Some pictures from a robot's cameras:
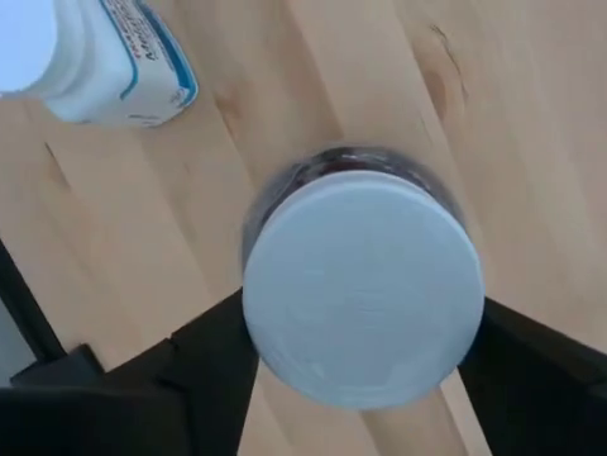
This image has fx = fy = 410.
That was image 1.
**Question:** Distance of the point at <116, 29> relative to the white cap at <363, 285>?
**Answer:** about 127mm

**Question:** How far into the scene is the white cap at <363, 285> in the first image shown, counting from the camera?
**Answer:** about 83mm

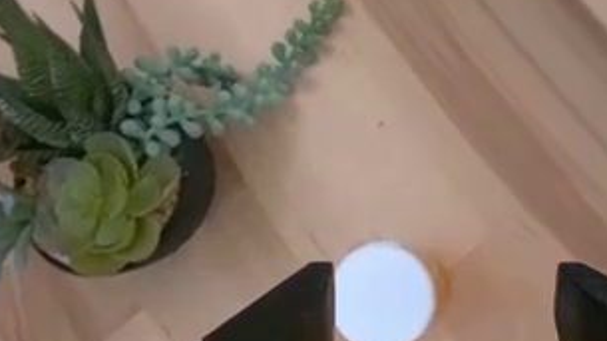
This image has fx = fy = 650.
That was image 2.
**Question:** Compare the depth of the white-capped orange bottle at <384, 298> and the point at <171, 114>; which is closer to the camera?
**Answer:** the white-capped orange bottle at <384, 298>

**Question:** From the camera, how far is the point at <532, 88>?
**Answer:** about 317mm

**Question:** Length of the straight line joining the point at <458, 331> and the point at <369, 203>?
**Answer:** about 80mm

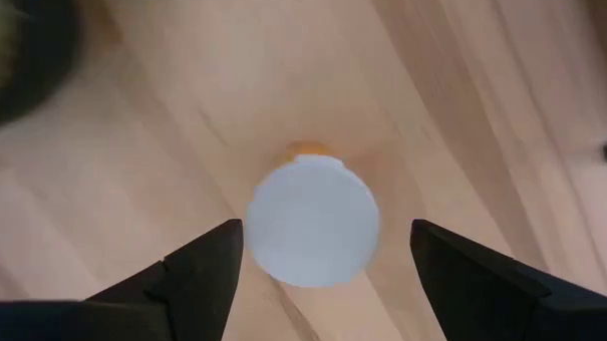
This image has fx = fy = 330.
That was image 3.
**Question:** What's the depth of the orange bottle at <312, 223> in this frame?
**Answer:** about 107mm

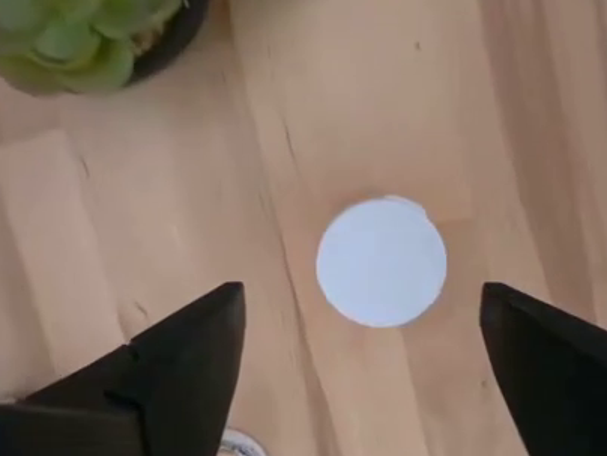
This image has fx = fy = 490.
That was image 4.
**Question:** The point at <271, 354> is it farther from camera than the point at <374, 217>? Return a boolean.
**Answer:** true

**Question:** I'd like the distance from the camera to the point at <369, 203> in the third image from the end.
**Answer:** about 343mm

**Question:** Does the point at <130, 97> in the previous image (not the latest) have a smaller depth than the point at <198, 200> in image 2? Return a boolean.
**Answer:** true

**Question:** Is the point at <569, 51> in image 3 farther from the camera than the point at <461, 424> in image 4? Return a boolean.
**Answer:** false

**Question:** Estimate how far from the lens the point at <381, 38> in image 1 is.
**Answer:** about 180mm

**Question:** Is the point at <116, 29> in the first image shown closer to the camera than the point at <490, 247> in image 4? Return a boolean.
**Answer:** true

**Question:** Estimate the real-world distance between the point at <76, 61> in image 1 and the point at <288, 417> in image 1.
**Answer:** about 200mm

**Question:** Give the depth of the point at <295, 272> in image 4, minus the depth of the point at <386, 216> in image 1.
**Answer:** 160mm

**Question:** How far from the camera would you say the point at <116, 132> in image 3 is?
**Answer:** about 167mm

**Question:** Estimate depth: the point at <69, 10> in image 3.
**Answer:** about 134mm

